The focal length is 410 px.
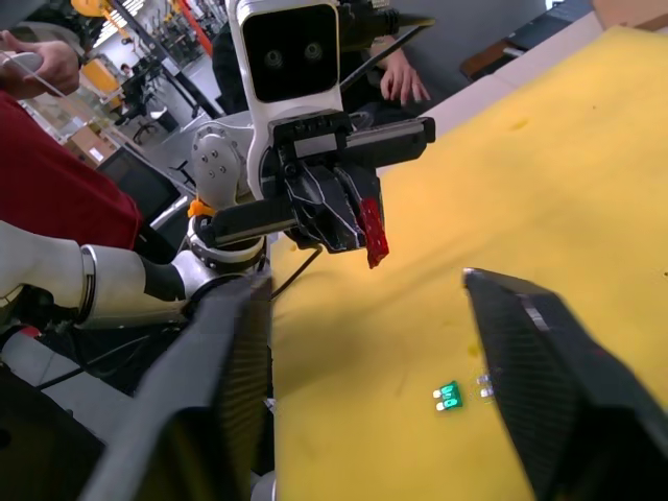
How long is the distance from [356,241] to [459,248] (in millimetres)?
277

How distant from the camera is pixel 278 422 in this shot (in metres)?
0.355

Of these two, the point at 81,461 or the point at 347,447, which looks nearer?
the point at 81,461

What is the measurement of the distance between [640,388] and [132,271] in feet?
1.133

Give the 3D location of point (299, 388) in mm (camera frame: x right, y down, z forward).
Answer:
(-33, 127, 369)

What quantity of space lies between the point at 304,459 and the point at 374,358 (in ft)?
0.318

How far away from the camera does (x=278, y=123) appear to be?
7.61 inches

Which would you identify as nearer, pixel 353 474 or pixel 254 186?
pixel 254 186

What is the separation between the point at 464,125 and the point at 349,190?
0.435 metres

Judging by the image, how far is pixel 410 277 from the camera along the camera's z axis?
39.1 centimetres

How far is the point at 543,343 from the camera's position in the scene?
69 mm

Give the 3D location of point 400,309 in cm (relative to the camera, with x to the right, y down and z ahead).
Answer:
(5.9, 5.5, 37.0)

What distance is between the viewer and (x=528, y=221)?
361 millimetres

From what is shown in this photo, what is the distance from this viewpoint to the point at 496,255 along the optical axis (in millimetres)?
354

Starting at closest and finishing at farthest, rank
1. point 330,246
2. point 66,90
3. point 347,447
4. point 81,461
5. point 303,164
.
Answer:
point 330,246 < point 303,164 < point 81,461 < point 347,447 < point 66,90

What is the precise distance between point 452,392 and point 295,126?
0.697 ft

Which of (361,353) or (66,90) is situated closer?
(361,353)

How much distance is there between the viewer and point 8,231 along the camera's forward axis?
0.270m

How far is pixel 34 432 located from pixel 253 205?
19.0 centimetres

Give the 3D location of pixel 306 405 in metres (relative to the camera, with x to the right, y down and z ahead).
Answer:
(-0.025, 0.135, 0.352)

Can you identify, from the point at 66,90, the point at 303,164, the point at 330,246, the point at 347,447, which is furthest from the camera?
the point at 66,90

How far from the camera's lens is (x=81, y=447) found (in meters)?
0.257

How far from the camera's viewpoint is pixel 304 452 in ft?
1.054
